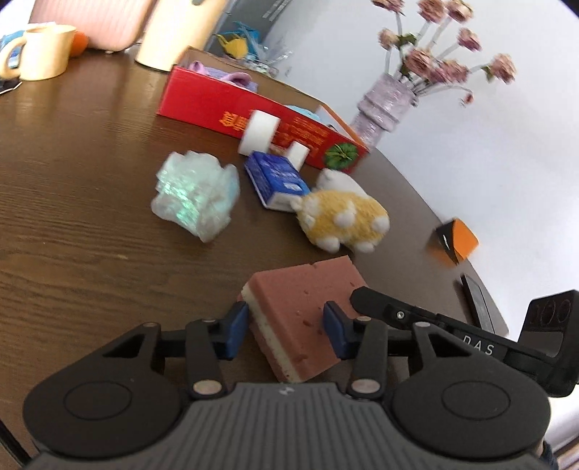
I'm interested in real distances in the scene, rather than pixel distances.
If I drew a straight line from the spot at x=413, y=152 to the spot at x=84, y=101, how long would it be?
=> about 92.9 centimeters
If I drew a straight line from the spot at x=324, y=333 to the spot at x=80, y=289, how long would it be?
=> about 14.7 centimeters
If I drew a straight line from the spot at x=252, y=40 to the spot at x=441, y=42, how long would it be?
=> about 193.5 centimeters
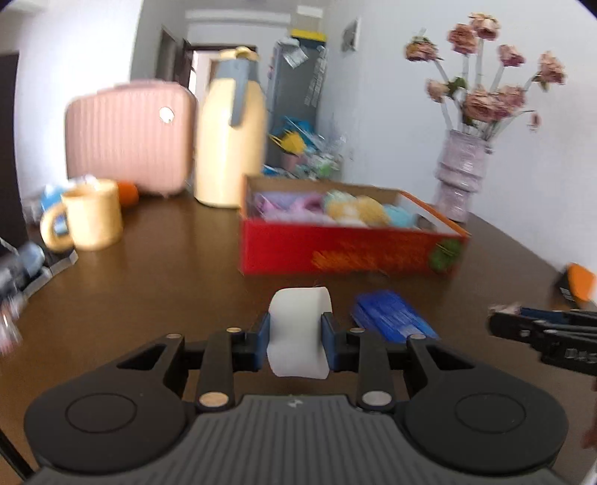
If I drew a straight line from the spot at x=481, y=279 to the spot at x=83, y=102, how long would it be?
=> about 83.4 centimeters
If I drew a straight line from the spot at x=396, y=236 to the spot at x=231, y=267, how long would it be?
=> about 20.9 centimeters
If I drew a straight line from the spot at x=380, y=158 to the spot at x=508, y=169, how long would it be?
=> about 96.2 centimeters
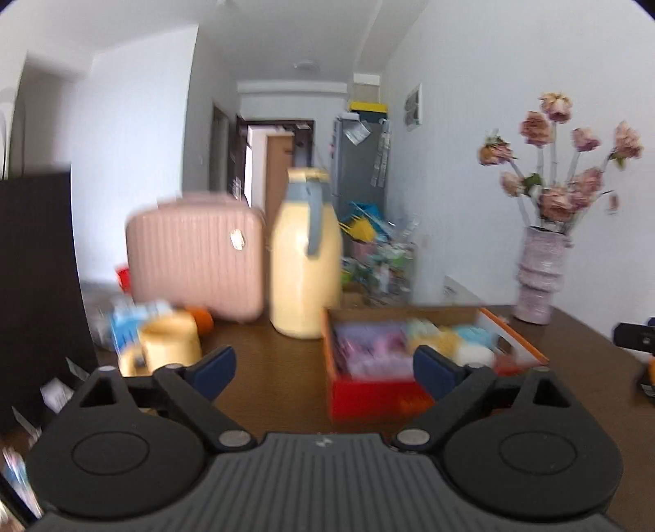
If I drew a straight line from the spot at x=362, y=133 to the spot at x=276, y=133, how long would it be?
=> about 233.3 centimeters
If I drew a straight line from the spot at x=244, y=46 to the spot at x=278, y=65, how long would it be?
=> about 72.3 centimeters
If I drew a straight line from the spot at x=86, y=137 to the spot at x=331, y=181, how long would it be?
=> about 281.2 centimeters
